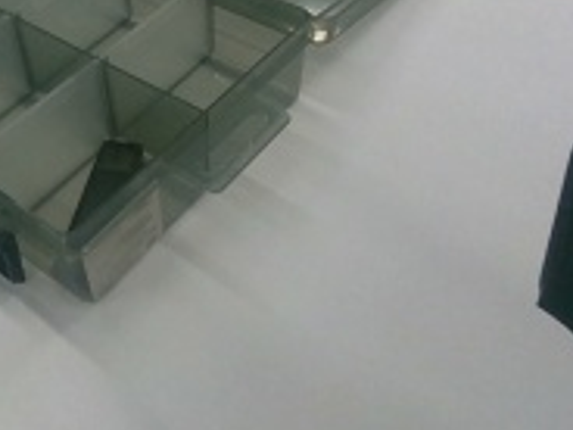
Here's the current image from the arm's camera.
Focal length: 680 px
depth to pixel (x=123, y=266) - 21.7 cm
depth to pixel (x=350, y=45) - 30.4 cm
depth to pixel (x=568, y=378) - 21.0 cm
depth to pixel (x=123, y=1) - 29.8 cm
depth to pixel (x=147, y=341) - 20.8 cm
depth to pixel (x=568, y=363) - 21.4 cm
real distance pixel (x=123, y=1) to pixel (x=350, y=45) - 10.4 cm
